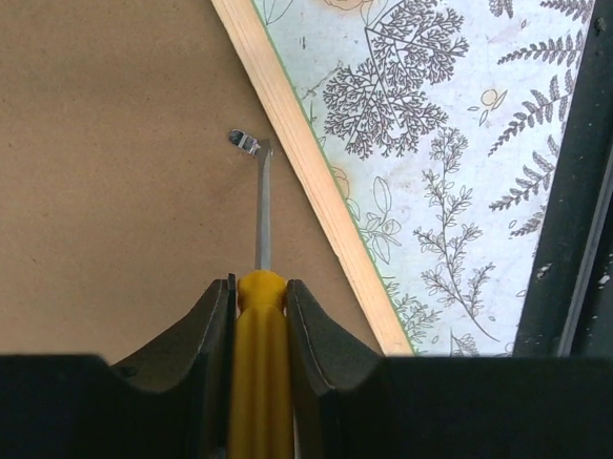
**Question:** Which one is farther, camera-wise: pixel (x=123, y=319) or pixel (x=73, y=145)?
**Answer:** pixel (x=123, y=319)

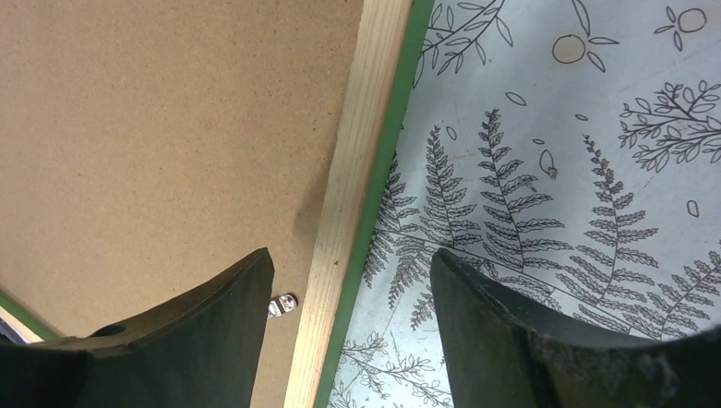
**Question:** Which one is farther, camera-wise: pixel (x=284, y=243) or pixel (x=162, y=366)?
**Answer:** pixel (x=284, y=243)

